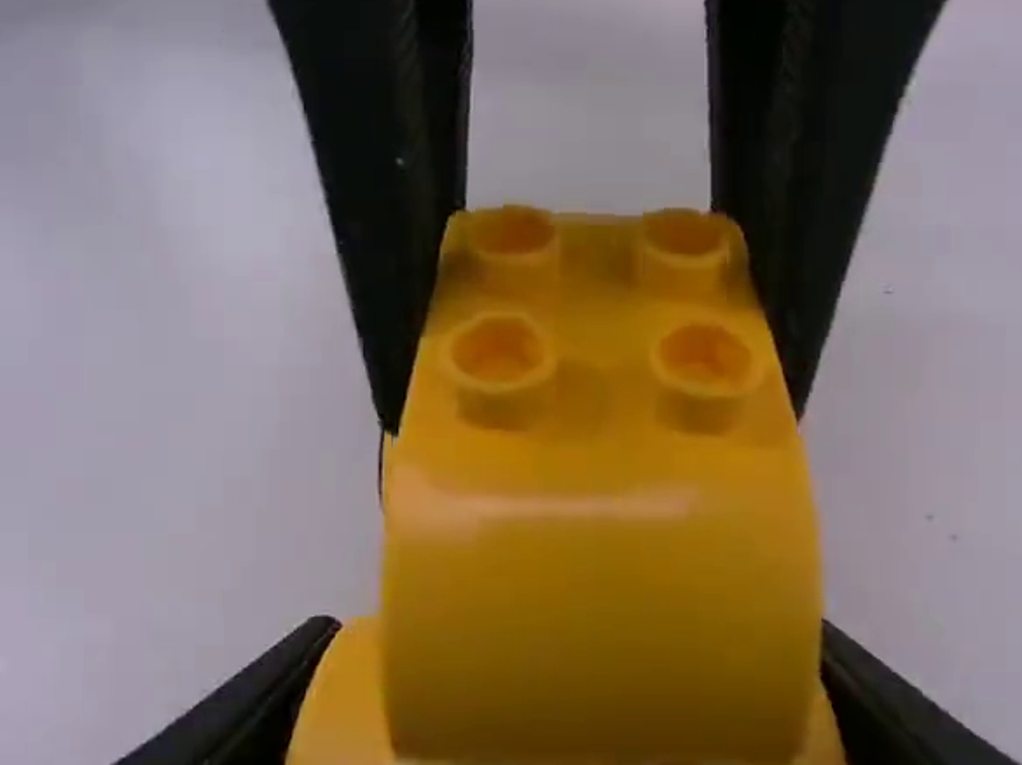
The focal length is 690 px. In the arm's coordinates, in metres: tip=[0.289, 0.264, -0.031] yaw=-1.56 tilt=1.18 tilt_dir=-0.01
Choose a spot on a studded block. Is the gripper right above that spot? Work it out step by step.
Studded block: at (594, 585)
Where the gripper would land: (566, 652)
Error right in the image ≈ 0.001 m
Error up in the image ≈ -0.011 m (as if seen from straight overhead; perspective puts the point's pixel above the landing spot)
Image right, in the arm's axes = (cos(yaw), sin(yaw)) = (cos(-1.56), sin(-1.56)) = (0.011, -1.000)
Image up, in the arm's axes = (-sin(yaw), cos(yaw)) = (1.000, 0.011)
Move = error right × image right + error up × image up = 0.001 × (0.011, -1.000) + (-0.011) × (1.000, 0.011) = (-0.011, -0.001) m
Target = tip + move = (0.289, 0.264) + (-0.011, -0.001) = (0.278, 0.263) m
Length of the move = √((-0.011)² + (-0.001)²) = 0.011 m
Lined up (within 0.02 m)? 0.011 < 0.02, so yes
